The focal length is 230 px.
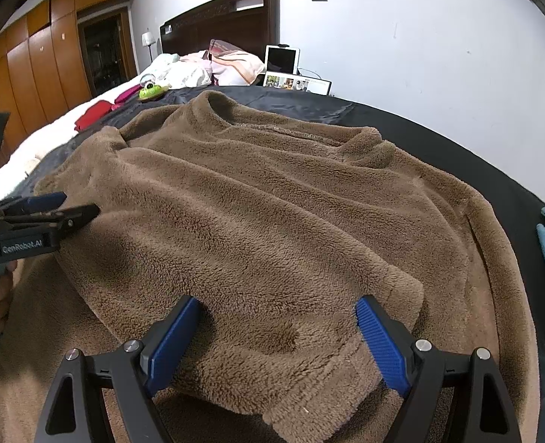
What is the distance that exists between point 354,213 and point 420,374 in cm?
11.9

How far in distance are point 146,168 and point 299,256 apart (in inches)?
6.20

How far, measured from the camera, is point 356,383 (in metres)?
0.072

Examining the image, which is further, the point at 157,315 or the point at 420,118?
the point at 420,118

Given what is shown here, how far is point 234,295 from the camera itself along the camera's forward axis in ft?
0.360

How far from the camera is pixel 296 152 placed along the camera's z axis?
0.676ft

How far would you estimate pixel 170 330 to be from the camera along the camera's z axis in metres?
0.076

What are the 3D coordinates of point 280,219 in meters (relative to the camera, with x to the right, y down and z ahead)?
(0.005, -0.001, 0.137)

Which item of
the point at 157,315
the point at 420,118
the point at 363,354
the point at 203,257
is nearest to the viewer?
the point at 363,354

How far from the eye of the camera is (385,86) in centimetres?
69.9

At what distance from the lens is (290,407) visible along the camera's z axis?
6.9cm

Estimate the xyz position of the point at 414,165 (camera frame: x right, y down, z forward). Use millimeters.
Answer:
(140, -57, 194)

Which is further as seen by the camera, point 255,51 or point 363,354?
point 255,51

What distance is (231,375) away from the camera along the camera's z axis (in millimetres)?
81

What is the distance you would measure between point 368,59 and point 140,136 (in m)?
0.853

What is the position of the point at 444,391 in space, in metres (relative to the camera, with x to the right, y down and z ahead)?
(0.092, 0.089, 0.072)

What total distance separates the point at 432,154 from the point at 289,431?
13.10 inches

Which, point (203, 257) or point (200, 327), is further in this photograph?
point (203, 257)

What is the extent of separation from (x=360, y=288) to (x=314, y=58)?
108.2cm

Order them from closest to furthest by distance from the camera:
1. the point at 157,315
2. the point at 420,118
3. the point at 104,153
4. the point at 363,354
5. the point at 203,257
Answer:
1. the point at 363,354
2. the point at 157,315
3. the point at 203,257
4. the point at 104,153
5. the point at 420,118

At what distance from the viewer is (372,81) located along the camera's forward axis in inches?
28.64

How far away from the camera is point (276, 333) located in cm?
9.8

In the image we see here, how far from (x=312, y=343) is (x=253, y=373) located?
0.029 m
